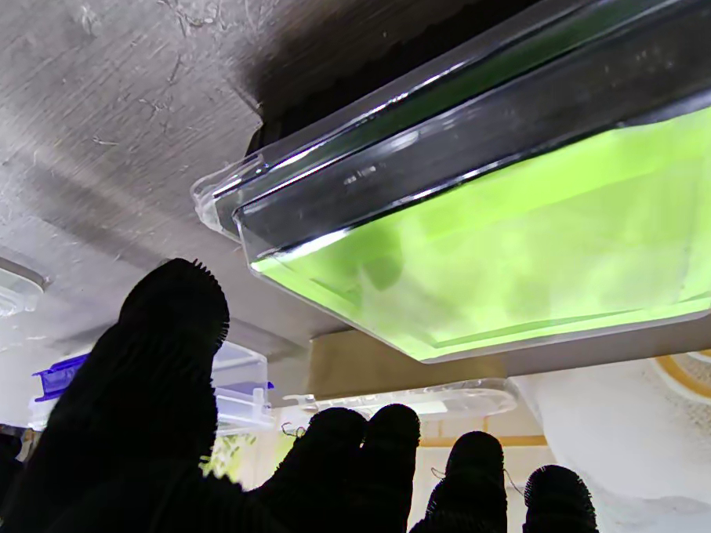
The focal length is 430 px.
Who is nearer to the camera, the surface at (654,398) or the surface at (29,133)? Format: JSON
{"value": "surface at (29,133)"}
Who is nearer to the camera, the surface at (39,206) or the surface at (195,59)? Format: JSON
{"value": "surface at (195,59)"}
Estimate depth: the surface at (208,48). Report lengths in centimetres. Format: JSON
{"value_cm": 12.6}
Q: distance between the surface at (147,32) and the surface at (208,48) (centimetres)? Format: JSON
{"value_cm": 1.7}
